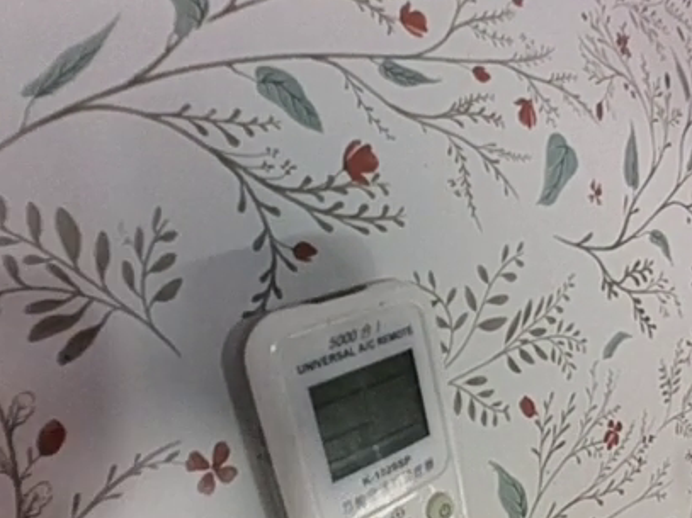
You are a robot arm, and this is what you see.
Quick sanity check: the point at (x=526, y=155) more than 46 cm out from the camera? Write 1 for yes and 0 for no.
0
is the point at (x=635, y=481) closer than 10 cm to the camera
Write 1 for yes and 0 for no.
0
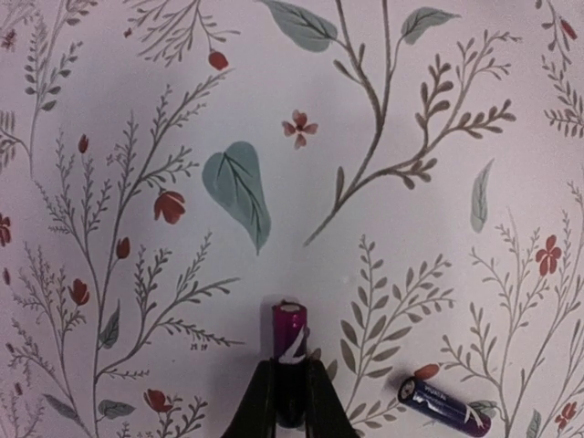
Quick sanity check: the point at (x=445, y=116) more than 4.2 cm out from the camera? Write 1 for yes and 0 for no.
1
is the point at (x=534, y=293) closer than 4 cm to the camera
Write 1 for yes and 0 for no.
0
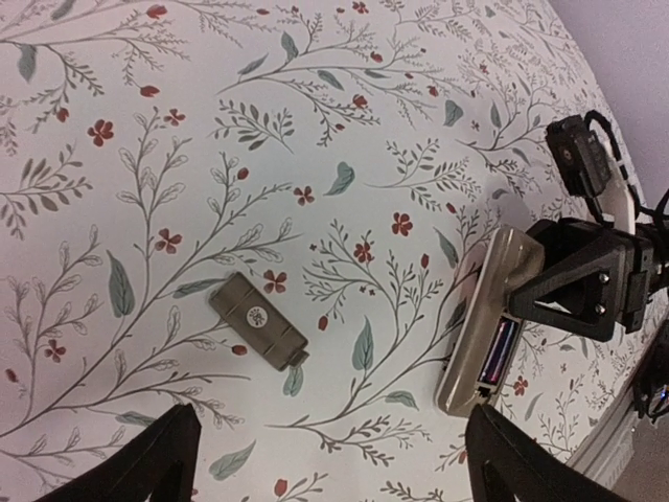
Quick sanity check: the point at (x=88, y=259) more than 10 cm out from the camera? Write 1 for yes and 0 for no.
1
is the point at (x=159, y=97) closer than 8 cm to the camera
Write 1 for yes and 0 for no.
0
